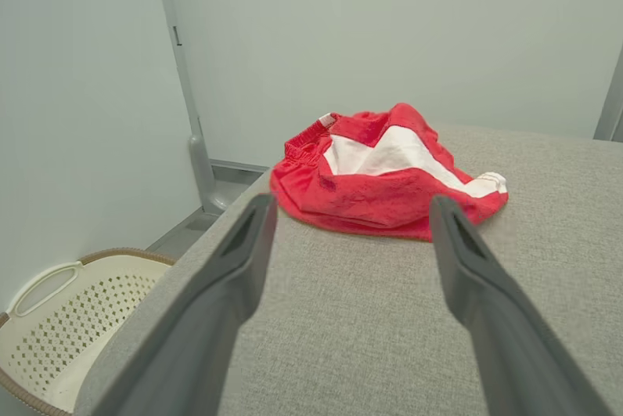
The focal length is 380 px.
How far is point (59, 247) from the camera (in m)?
0.575
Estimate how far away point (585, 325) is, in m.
0.240
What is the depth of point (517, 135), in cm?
49.9
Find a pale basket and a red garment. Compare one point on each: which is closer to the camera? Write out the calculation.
Pale basket: at (44, 342), depth ≈ 57.0 cm
Red garment: at (363, 170), depth ≈ 31.8 cm
Comparison: 31.8 < 57.0
Answer: red garment
